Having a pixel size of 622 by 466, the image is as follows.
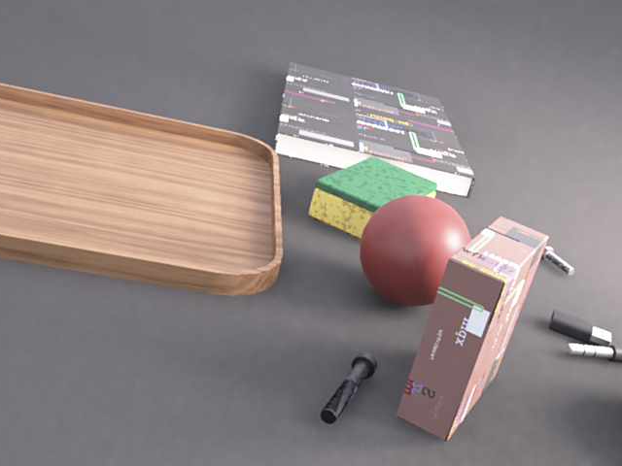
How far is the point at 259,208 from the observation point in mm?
577

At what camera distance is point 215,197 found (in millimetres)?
576

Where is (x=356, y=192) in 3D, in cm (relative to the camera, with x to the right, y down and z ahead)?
(3.1, -2.8, 57.5)

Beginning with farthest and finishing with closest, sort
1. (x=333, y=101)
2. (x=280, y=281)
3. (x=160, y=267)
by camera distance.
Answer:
(x=333, y=101) > (x=280, y=281) > (x=160, y=267)

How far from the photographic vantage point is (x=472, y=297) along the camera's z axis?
14.29 inches

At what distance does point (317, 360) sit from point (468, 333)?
0.092m

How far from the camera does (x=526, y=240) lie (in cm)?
40.4

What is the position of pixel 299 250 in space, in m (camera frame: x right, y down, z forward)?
(-0.007, 0.012, 0.538)

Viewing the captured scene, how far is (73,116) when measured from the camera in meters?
0.654

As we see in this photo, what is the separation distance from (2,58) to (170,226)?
1.083ft

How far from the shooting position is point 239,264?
0.496 metres

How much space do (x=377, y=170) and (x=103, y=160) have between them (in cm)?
19.8

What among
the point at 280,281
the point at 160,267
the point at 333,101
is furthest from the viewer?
the point at 333,101

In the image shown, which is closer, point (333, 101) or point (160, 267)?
point (160, 267)

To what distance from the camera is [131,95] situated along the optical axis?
74.1cm

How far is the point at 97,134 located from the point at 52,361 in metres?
0.287

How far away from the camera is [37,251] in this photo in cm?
44.8

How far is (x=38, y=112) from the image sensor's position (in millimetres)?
644

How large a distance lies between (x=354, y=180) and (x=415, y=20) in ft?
3.239

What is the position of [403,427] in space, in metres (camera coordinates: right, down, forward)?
(0.044, 0.092, 0.393)

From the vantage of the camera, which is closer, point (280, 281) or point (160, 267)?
point (160, 267)

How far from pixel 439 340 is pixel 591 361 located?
163mm
